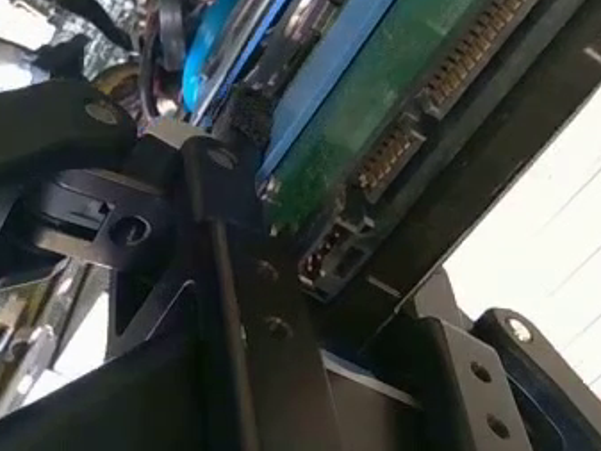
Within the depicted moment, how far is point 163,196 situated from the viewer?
0.107 metres

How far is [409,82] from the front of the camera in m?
0.101

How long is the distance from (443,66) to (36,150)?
2.22 inches

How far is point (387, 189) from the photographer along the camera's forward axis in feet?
0.344

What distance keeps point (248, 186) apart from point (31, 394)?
18.4 centimetres

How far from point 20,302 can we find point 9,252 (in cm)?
32.7

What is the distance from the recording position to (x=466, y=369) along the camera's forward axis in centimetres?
9.6

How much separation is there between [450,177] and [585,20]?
2.7 cm

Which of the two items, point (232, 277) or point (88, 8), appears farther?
point (88, 8)

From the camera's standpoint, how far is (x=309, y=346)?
8.3 centimetres

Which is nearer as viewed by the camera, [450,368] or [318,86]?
[450,368]

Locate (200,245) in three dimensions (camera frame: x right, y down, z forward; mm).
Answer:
(-13, 3, 94)

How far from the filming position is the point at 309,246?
4.35 inches

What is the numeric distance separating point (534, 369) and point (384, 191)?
0.036m

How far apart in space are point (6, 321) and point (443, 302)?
1.123 ft

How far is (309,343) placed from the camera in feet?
0.275

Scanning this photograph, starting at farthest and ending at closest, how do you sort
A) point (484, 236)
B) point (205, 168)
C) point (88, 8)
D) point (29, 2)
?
1. point (484, 236)
2. point (29, 2)
3. point (88, 8)
4. point (205, 168)

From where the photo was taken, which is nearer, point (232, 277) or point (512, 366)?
point (232, 277)

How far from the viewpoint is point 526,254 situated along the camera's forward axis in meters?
0.433

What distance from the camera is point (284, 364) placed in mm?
78

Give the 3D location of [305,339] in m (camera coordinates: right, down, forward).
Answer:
(0.001, 0.013, 0.084)

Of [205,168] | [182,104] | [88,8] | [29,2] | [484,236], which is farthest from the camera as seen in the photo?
[484,236]

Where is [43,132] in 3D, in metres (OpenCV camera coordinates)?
(-0.036, -0.013, 0.096)
